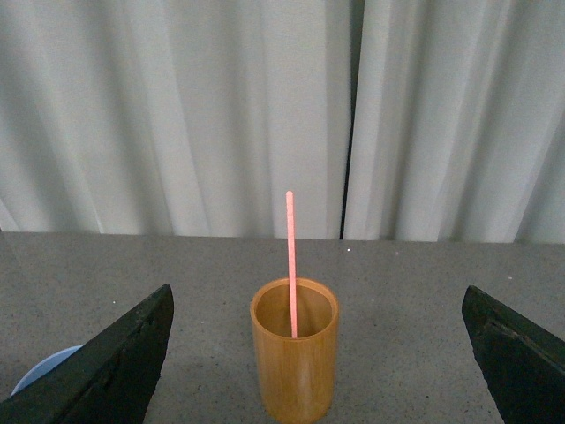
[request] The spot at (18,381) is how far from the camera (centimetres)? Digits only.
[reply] 40.8
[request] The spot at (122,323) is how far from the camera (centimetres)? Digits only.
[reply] 8.1
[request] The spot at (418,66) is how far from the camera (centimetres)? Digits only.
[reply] 51.4
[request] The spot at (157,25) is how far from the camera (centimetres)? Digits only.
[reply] 46.5
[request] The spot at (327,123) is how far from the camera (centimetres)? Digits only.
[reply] 52.4
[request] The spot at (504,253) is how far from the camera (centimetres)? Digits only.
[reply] 59.7
